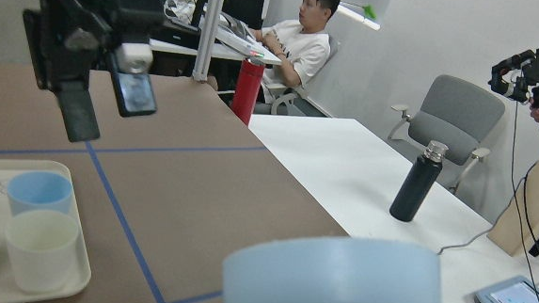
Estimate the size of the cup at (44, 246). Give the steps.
Real size ≈ 9.9 cm
Edges: (38, 210), (52, 290)
Apparent size = √((52 − 38)² + (290 − 210)²) = 81 px
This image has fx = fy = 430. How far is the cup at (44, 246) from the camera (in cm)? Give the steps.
Distance from the camera = focal length × real size / apparent size = 430 × 9.9 / 81 = 52.6 cm
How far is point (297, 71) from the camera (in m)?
2.36
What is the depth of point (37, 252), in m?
0.50
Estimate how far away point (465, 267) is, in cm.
107.4
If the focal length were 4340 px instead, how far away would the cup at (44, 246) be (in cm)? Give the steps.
Distance from the camera = focal length × real size / apparent size = 4340 × 9.9 / 81 = 530.4 cm
